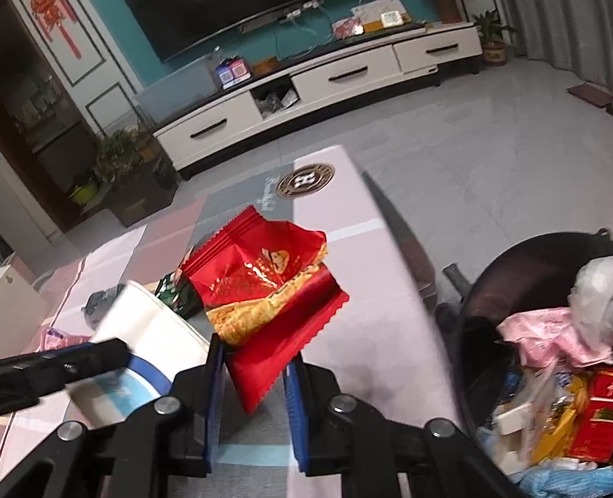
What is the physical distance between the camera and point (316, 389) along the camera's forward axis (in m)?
0.092

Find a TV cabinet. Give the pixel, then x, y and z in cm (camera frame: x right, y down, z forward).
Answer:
[314,91], at (6.7, -85.8, 164.7)

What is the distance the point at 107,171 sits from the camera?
1784 mm

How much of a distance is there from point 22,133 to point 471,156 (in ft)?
11.126

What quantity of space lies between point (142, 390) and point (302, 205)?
289 mm

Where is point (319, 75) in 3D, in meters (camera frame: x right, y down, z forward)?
(0.097, -0.934, 1.590)

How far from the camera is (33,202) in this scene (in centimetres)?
208.0

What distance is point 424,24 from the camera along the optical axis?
1453 millimetres

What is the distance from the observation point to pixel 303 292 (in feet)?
0.356

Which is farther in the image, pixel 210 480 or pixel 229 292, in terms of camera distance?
pixel 210 480

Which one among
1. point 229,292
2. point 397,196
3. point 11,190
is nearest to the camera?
point 229,292

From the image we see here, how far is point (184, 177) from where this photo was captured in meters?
1.884

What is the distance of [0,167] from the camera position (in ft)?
5.847

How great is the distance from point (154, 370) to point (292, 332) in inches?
4.04

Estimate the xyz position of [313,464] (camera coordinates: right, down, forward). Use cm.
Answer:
(0.4, 5.2, 6.7)

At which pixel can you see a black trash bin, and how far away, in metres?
[531,256], 0.230 metres

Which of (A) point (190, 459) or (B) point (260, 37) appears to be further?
(B) point (260, 37)

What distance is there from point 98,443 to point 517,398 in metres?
0.332

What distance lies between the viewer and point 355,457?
61 mm
